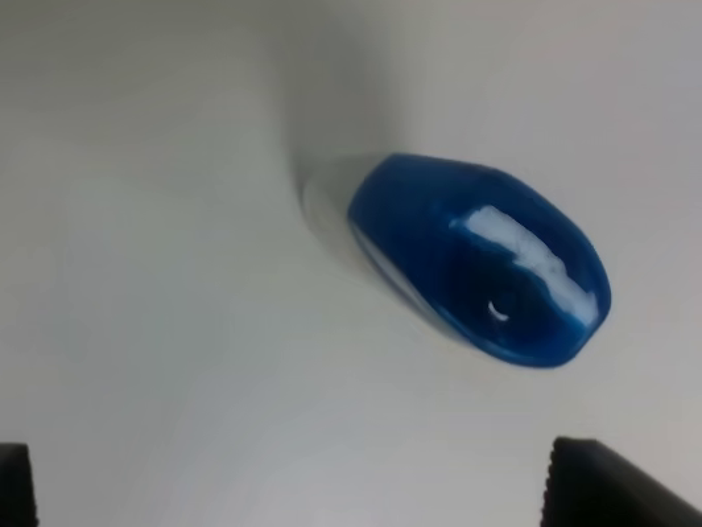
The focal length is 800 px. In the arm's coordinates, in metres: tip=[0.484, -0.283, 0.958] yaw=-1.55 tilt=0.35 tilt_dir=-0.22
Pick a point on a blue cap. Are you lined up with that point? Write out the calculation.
Blue cap: at (477, 259)
Going straight down, the gripper lands at: (229, 344)
Offset right in the picture ~ 0.043 m
Offset up in the picture ~ 0.035 m
Picture right, in the arm's axes = (cos(yaw), sin(yaw)) = (cos(-1.55), sin(-1.55)) = (0.021, -1.000)
Picture up, in the arm's axes = (-sin(yaw), cos(yaw)) = (1.000, 0.021)
Move = offset right * picture right + offset up * picture up = 0.043 * (0.021, -1.000) + 0.035 * (1.000, 0.021) = (0.036, -0.042) m
Goal = tip + move = (0.484, -0.283) + (0.036, -0.042) = (0.520, -0.325) m
Distance to move = sqrt(0.036**2 + (-0.042)**2) = 0.055 m
Lined up (within 0.02 m)? 0.055 >= 0.02, so no
